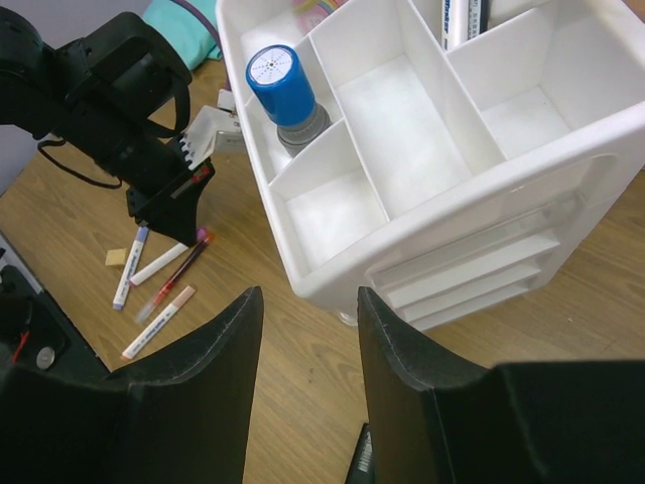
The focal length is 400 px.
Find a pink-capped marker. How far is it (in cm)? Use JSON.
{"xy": [164, 259], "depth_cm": 50.6}
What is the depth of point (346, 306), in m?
0.219
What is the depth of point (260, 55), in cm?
19.3
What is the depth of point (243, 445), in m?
0.112
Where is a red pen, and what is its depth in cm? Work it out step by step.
Location: (200, 247)
Opposite edges: (136, 322), (212, 235)
Size in the image = sqrt((212 - 136)^2 + (322 - 235)^2) = 116 px
Real size: about 14.6 cm
Depth = focal length * real size / size in the image = 400 * 14.6 / 116 = 50.3 cm
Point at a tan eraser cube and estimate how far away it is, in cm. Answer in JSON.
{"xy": [115, 259], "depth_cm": 52.6}
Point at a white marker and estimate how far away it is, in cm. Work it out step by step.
Location: (171, 310)
Opposite edges: (123, 359), (192, 288)
Size in the image = sqrt((192 - 123)^2 + (359 - 288)^2) = 99 px
Real size: about 12.0 cm
Depth = focal length * real size / size in the image = 400 * 12.0 / 99 = 48.5 cm
